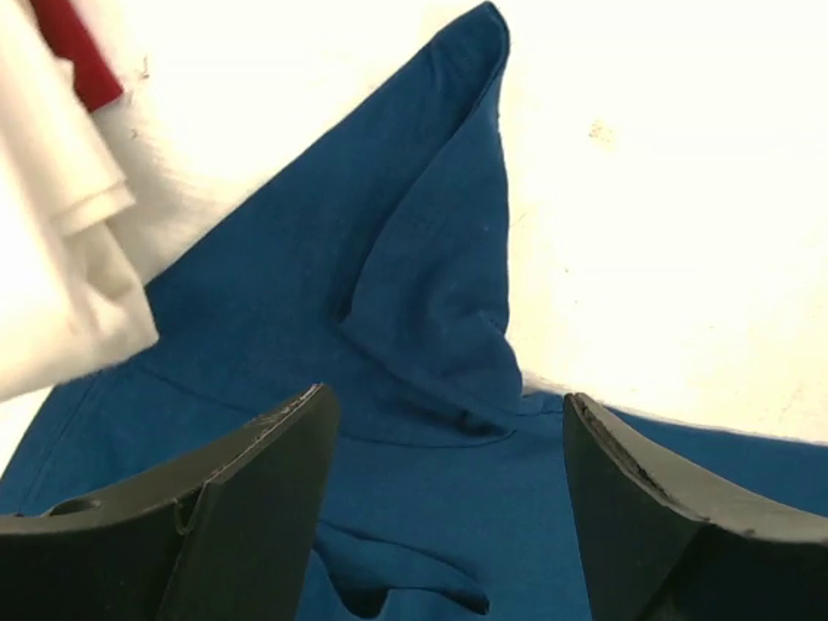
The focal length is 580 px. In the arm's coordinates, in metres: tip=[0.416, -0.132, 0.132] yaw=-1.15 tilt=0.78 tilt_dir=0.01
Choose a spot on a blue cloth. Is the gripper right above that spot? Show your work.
Blue cloth: pixel (356, 279)
Going straight down, the gripper lands at: (369, 335)
Gap right in the picture ≈ -0.004 m
Gap up in the picture ≈ 0.024 m
Picture right, in the arm's axes = (cos(yaw), sin(yaw)) = (cos(-1.15), sin(-1.15)) = (0.408, -0.913)
Picture up, in the arm's axes = (-sin(yaw), cos(yaw)) = (0.913, 0.408)
Move = gap right × picture right + gap up × picture up = -0.004 × (0.408, -0.913) + 0.024 × (0.913, 0.408) = (0.020, 0.013) m
Target = tip + move = (0.416, -0.132) + (0.020, 0.013) = (0.436, -0.119) m
Distance to move = √(0.020² + 0.013²) = 0.024 m
Lined up (within 0.02 m)? 0.024 ≥ 0.02, so no
